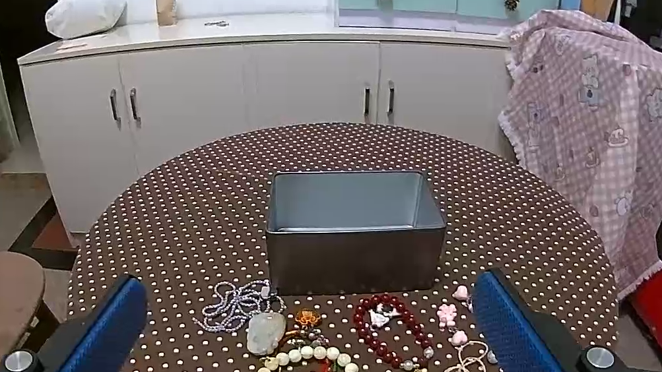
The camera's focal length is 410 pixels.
Q1. The pink checked cloth at (639, 135) would fall on which page of a book spread, left or right, if the image is printed mirrored?
A1. left

Q2. For a grab at the centre of this view, which way would the grab be too far relative to the pink checked cloth at (639, 135), left or right?
A2. left

